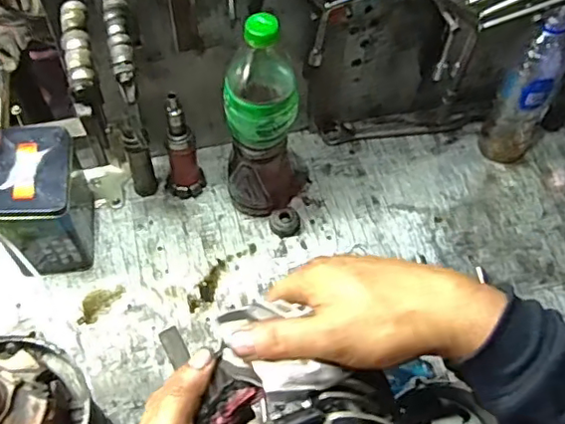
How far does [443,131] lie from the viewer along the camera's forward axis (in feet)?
2.798

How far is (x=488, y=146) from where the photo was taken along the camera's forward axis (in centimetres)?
83.0

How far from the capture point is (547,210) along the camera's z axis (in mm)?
790

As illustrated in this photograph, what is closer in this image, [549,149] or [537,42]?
[537,42]

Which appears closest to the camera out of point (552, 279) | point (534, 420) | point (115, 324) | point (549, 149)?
point (534, 420)

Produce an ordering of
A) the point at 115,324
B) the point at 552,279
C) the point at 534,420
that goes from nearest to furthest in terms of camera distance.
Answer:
the point at 534,420, the point at 115,324, the point at 552,279

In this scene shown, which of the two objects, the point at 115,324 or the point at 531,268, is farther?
the point at 531,268

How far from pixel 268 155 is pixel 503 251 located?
1.051ft

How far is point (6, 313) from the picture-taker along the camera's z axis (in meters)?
0.670

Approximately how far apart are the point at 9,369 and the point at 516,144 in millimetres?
693

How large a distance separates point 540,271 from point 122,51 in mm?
551

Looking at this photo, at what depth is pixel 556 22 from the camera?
672 millimetres

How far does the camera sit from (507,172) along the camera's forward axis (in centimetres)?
82.1

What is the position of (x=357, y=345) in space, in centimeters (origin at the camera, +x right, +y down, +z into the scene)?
(4.1, 7.3, 31.6)

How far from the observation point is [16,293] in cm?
68.7

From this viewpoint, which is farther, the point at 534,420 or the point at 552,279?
the point at 552,279

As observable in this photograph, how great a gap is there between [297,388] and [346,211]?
468mm

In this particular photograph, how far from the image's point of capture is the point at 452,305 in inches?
12.73

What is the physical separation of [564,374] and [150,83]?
1.804ft

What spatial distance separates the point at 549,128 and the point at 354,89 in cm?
28.7

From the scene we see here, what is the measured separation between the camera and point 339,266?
1.163 feet

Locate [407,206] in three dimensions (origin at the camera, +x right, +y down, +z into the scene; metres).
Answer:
(0.161, -0.005, 0.781)

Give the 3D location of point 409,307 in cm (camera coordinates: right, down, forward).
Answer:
(6.9, 5.3, 32.2)
